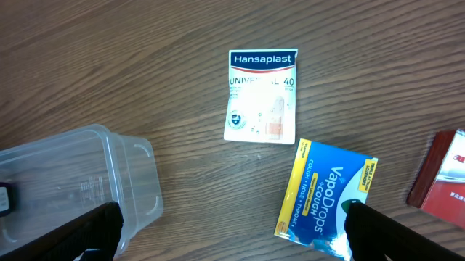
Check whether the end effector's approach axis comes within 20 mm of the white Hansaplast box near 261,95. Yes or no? no
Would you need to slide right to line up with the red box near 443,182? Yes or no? yes
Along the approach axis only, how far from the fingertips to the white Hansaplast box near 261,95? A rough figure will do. about 179 mm
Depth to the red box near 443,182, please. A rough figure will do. about 224 mm
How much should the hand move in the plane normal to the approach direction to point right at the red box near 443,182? right: 204 mm; down: 68 mm
